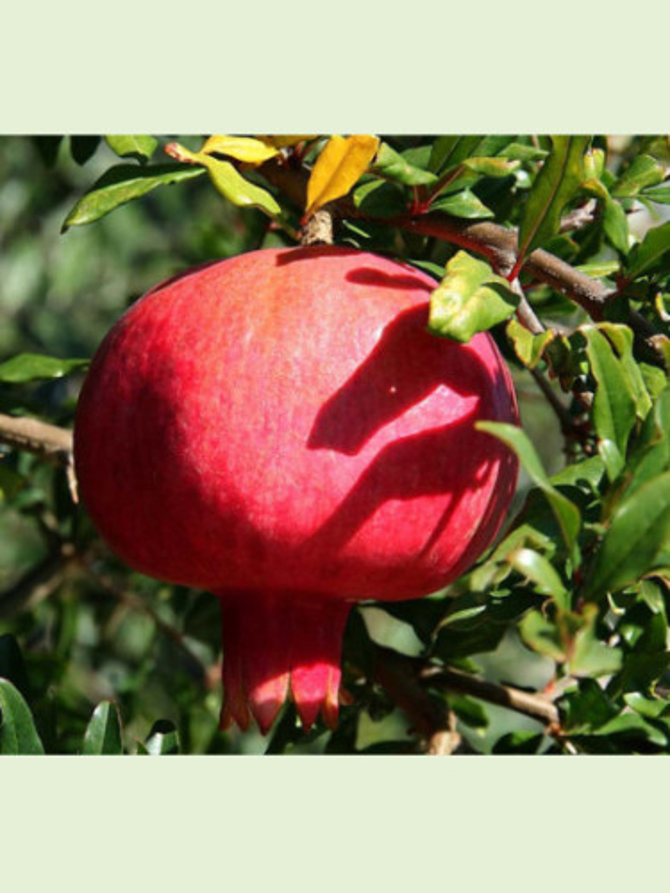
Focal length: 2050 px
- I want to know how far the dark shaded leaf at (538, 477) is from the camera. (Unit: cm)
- 35.7 cm, roughly.
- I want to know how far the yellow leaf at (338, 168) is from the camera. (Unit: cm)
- 41.9 cm, roughly.
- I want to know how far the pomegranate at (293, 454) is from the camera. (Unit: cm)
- 38.5 cm, roughly.
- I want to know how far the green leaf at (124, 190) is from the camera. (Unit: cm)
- 44.4 cm, roughly.
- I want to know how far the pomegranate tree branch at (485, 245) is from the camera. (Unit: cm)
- 43.6 cm, roughly.
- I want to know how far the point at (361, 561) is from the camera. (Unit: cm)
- 39.8 cm, roughly.
